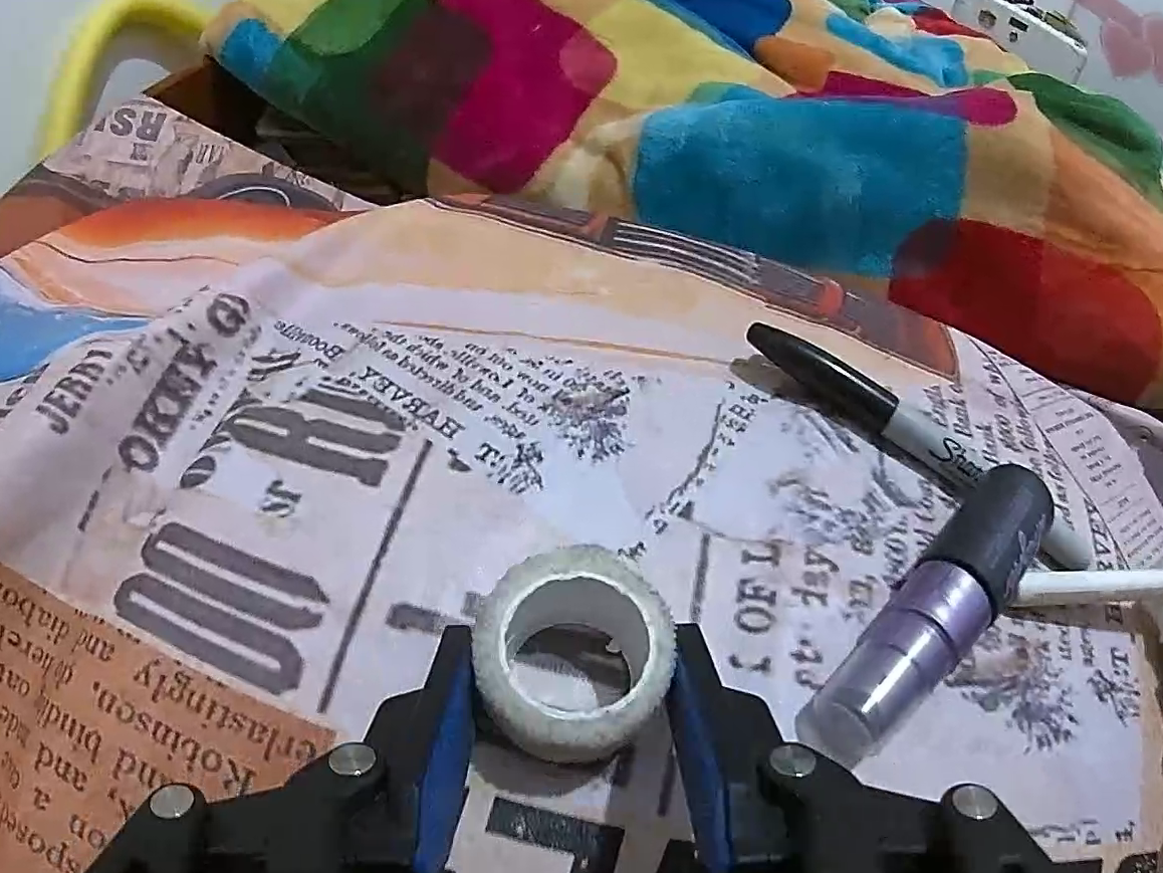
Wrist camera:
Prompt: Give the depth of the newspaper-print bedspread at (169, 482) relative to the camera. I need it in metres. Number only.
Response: 0.143

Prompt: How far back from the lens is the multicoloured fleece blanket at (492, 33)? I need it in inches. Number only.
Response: 12.7

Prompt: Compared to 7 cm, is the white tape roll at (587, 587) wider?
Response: no

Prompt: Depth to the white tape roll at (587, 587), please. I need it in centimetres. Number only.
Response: 11.5

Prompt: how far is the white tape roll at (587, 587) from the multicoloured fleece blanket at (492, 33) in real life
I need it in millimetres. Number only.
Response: 383

